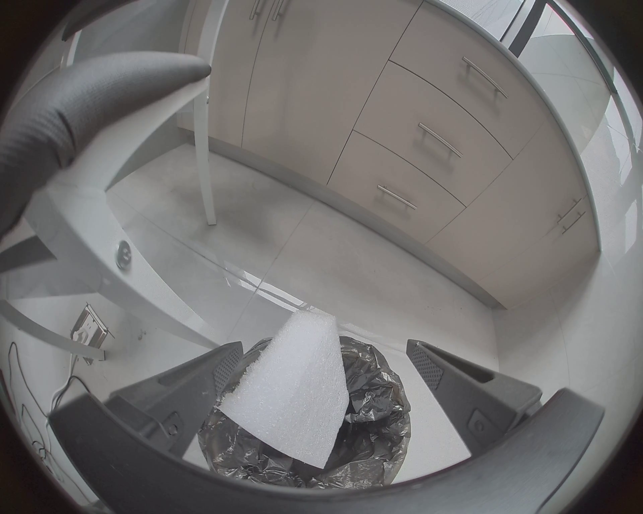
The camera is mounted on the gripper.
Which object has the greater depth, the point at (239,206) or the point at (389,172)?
the point at (239,206)
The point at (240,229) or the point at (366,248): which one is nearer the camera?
the point at (240,229)
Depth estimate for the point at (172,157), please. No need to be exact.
58 centimetres
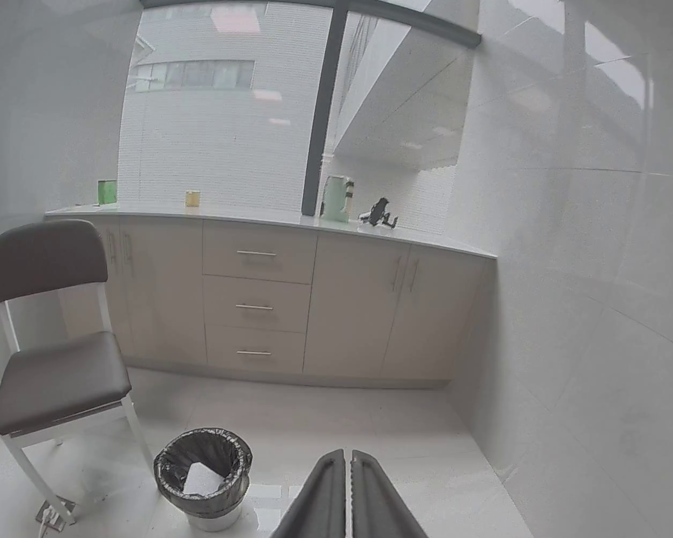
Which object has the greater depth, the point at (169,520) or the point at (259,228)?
the point at (259,228)
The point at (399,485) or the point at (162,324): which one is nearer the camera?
the point at (399,485)
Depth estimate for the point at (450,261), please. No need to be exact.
117 centimetres
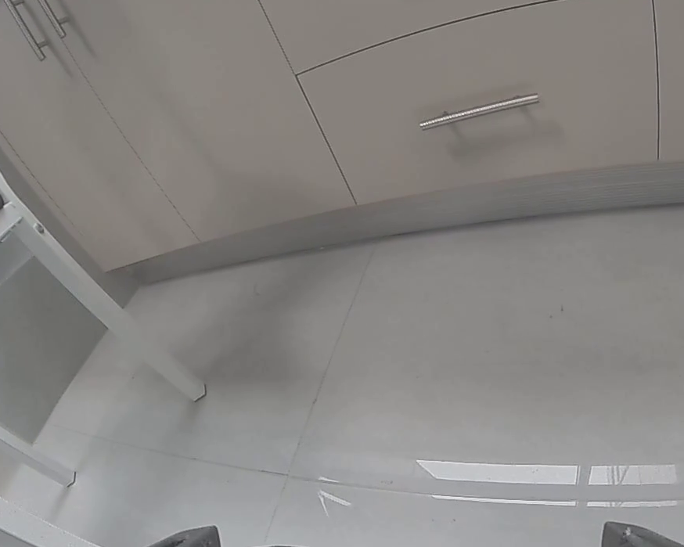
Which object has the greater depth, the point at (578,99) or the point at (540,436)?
the point at (578,99)
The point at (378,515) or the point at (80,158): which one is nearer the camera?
the point at (378,515)
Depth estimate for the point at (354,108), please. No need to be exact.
55 centimetres
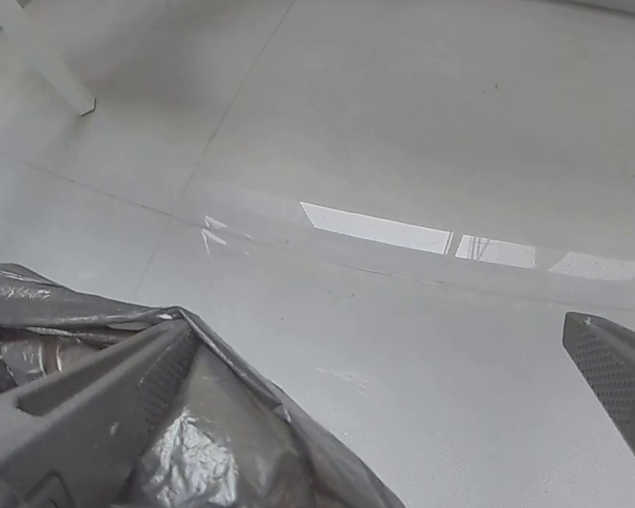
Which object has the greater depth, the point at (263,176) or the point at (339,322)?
the point at (263,176)
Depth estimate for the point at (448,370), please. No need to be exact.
32 centimetres
